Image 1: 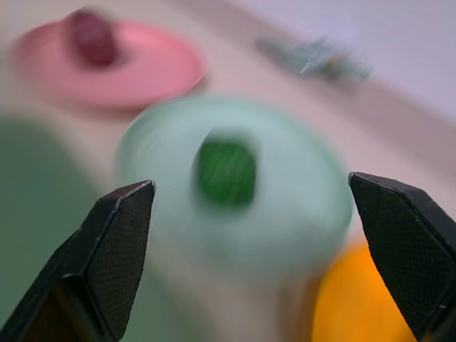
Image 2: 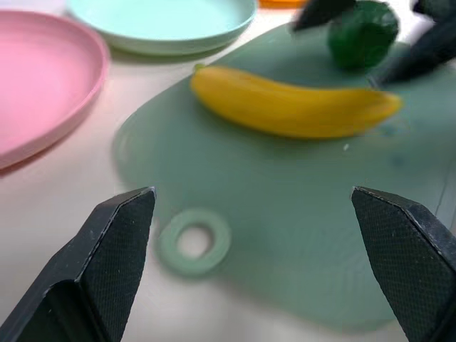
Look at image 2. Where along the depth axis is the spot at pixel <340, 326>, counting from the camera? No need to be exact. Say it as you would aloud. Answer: twelve centimetres
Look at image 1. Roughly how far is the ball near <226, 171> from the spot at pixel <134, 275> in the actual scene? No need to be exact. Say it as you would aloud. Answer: thirteen centimetres
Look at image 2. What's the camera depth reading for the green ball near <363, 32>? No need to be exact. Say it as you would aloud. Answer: twenty-three centimetres
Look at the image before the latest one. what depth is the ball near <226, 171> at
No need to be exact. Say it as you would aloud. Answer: twenty-one centimetres
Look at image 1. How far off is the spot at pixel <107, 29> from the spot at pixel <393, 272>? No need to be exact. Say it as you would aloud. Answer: thirty-four centimetres
